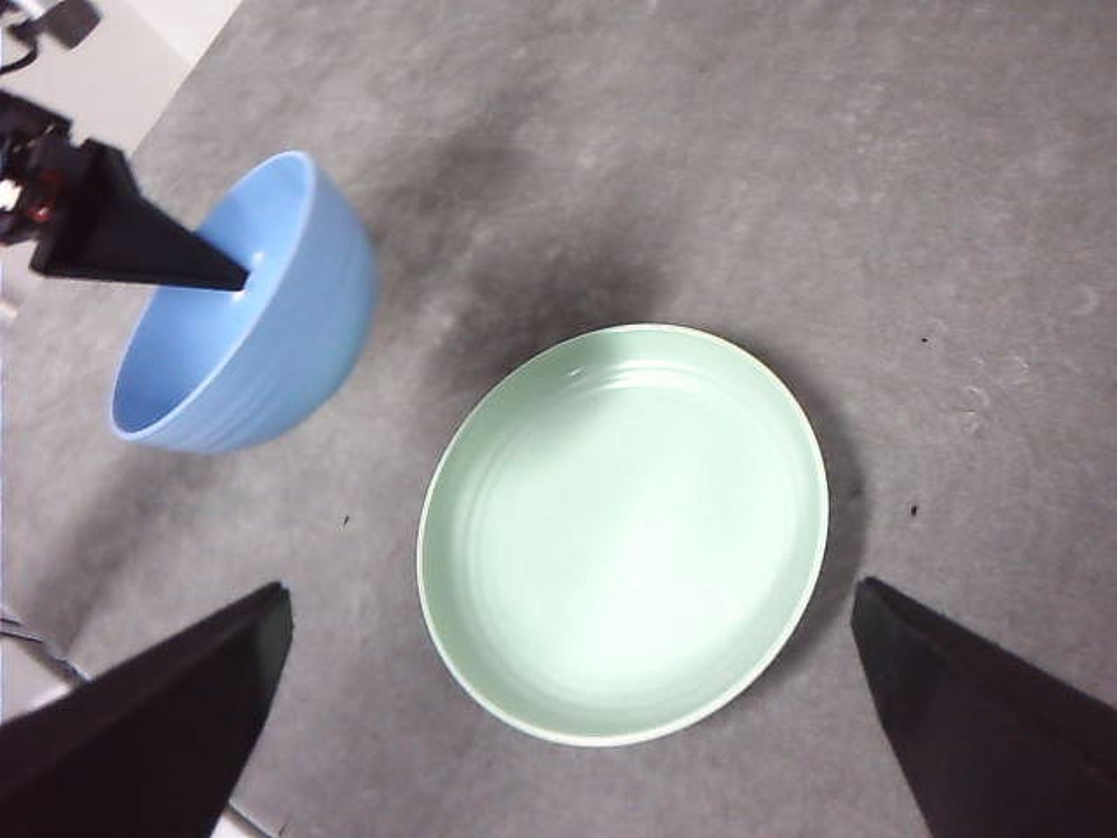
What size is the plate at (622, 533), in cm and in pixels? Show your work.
Actual size ≈ 19.4 cm
Edges: (466, 692), (779, 379)
Size in the image = √((779 − 466)² + (692 − 379)²) = 443 px
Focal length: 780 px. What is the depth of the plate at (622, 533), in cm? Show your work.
Distance from the camera = focal length × actual size / size in the image = 780 × 19.4 / 443 = 34.2 cm
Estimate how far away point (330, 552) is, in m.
0.447
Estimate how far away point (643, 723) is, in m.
0.321
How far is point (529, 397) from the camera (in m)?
0.413
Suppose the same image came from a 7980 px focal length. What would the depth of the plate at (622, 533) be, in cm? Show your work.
Distance from the camera = focal length × actual size / size in the image = 7980 × 19.4 / 443 = 349.5 cm
